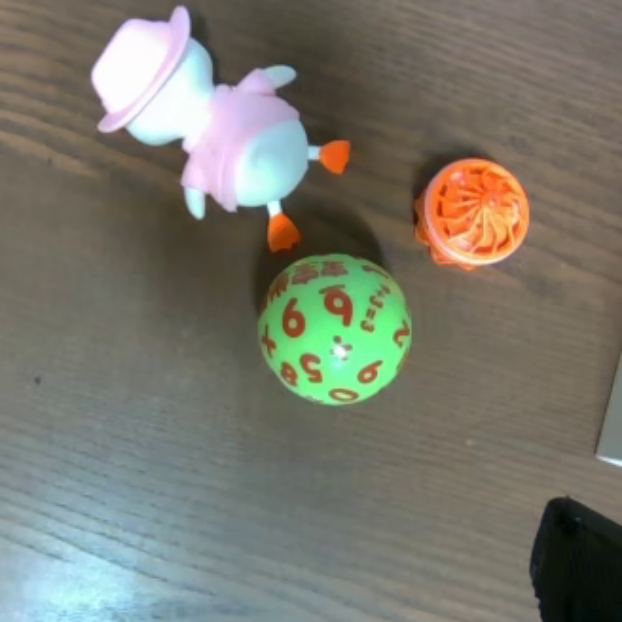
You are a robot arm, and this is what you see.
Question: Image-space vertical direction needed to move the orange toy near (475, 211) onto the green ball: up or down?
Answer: down

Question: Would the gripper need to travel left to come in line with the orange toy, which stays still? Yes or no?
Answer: no

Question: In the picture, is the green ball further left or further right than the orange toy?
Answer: left

